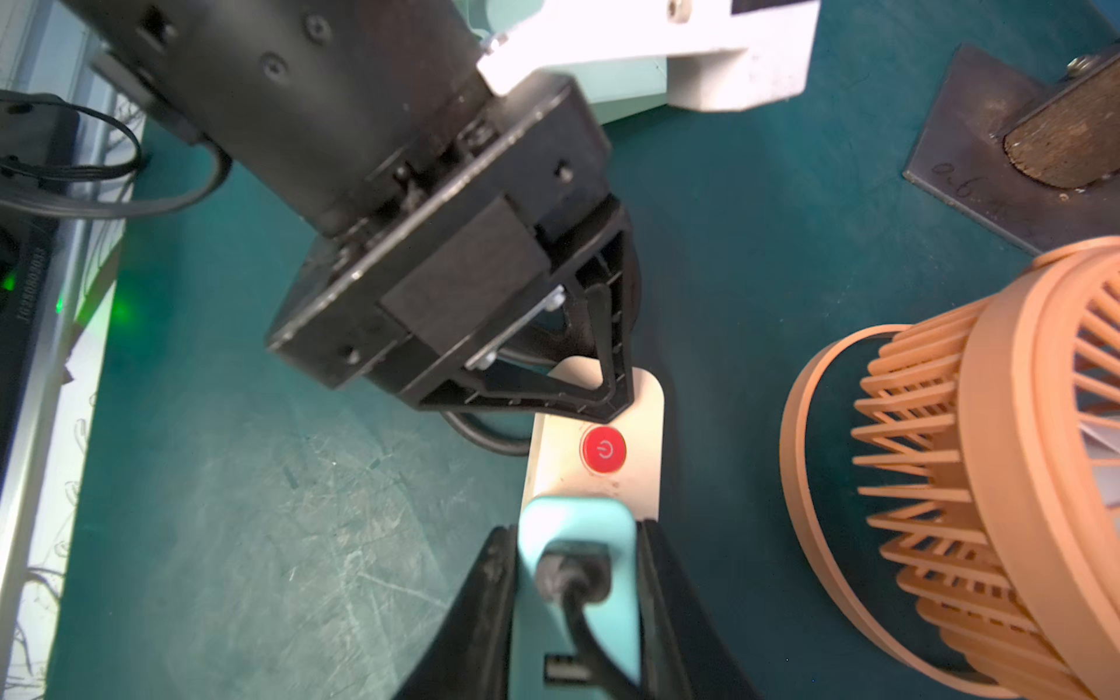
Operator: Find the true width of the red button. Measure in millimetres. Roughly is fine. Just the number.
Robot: 17
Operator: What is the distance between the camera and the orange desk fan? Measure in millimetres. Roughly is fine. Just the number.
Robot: 117
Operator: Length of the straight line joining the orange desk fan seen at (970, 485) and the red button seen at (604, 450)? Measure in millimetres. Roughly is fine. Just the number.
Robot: 109
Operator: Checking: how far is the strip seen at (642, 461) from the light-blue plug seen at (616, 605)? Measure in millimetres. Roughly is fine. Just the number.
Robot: 74
